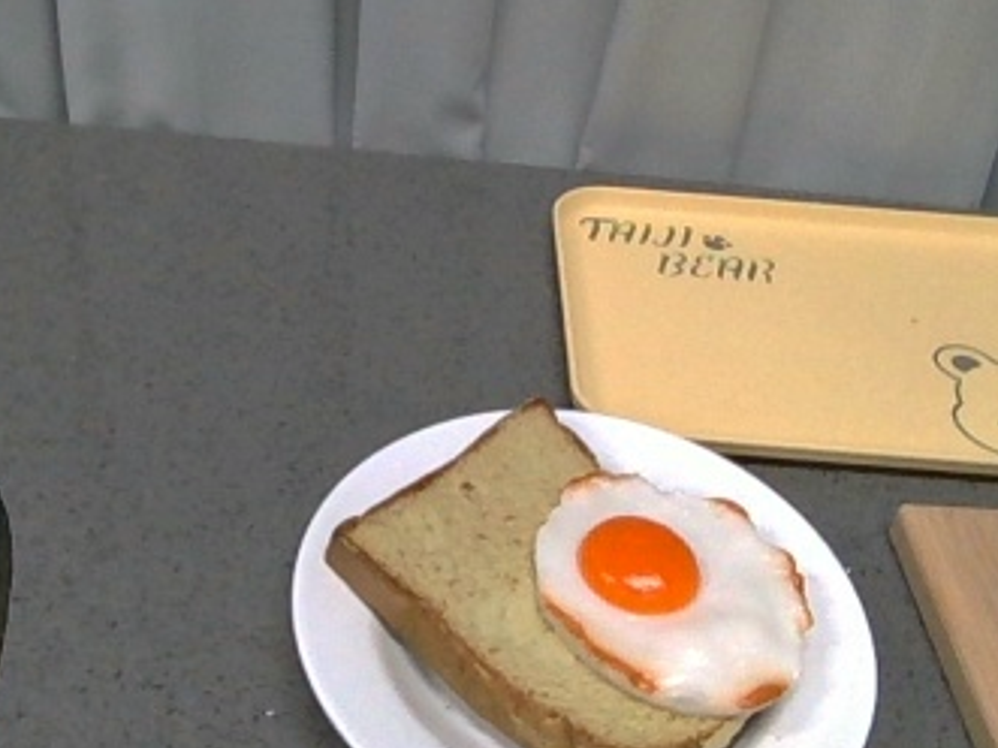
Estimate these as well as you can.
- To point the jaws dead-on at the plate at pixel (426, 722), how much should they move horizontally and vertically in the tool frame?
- Right: 0.1 cm; down: 25.1 cm
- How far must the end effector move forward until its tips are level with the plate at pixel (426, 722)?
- Roughly 19.5 cm
